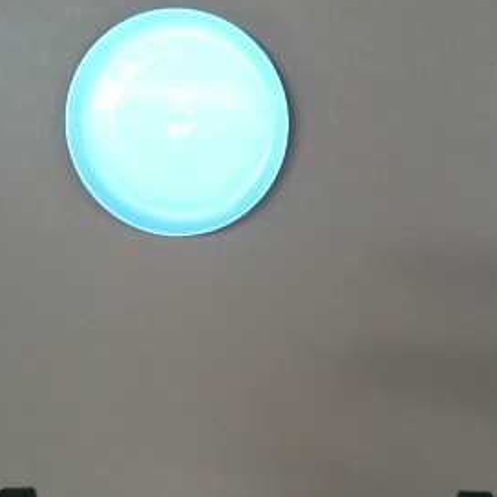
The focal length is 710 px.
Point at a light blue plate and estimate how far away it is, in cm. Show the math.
Pixel: (178, 114)
Edges: (177, 10), (177, 234)
Size in the image = 234 − 10 = 224 px
Actual size ≈ 18.4 cm
Depth = focal length × actual size ÷ size in the image = 710 × 18.4 ÷ 224 = 58.3 cm
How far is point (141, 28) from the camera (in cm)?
57.7
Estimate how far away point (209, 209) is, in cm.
60.3
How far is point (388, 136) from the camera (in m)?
0.597
